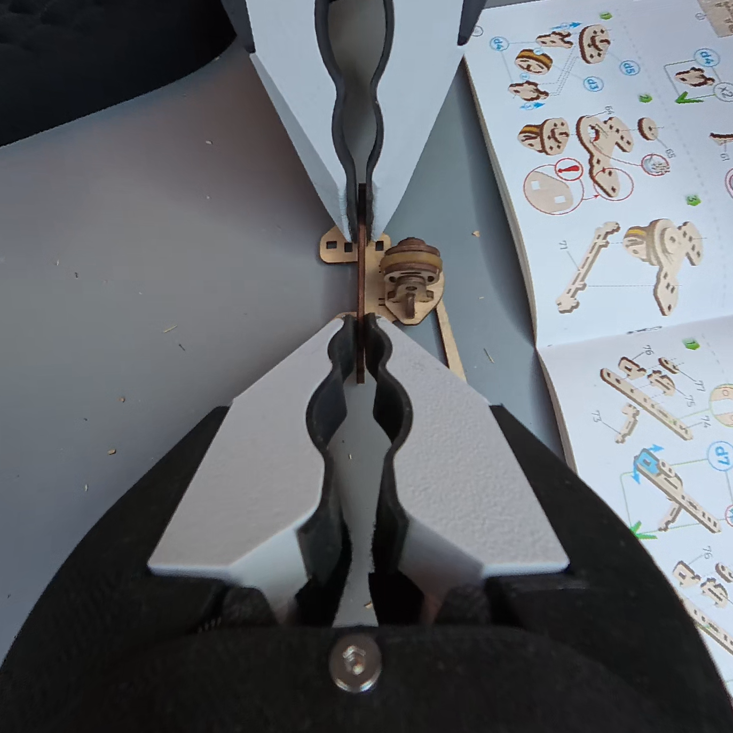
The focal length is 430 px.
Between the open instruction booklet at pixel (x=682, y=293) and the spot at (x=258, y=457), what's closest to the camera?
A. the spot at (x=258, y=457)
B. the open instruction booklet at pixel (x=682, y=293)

A. the spot at (x=258, y=457)

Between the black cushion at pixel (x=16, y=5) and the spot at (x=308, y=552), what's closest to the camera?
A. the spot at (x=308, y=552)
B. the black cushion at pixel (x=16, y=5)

A. the spot at (x=308, y=552)

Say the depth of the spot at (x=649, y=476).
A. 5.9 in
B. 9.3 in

A. 5.9 in

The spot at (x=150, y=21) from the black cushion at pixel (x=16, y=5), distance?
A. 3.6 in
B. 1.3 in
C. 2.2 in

C. 2.2 in

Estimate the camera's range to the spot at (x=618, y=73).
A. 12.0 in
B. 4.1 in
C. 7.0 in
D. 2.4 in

C. 7.0 in

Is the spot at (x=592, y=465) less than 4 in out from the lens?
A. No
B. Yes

A. No

